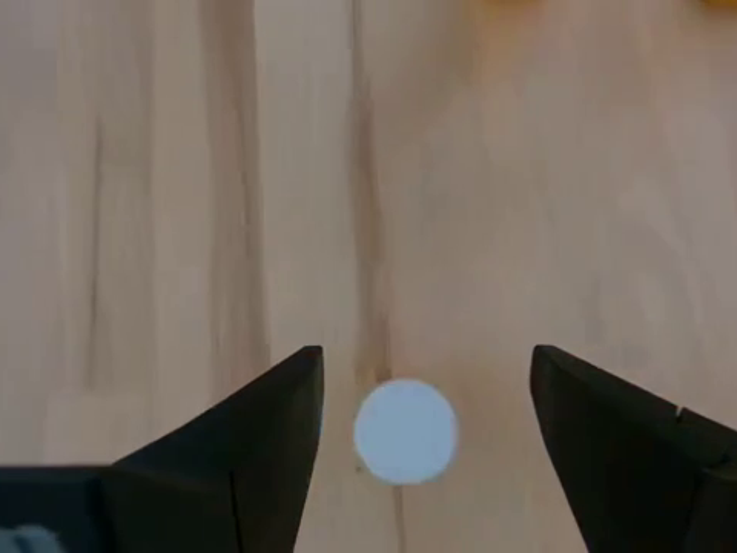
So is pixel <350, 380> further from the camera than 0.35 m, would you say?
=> Nope
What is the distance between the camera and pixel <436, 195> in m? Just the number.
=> 0.201
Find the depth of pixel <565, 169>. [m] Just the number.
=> 0.198
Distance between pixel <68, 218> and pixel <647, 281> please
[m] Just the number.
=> 0.238
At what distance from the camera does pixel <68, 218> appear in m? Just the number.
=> 0.214
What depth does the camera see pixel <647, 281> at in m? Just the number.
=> 0.188
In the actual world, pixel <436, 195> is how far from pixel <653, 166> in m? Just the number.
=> 0.087
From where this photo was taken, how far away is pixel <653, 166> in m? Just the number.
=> 0.195
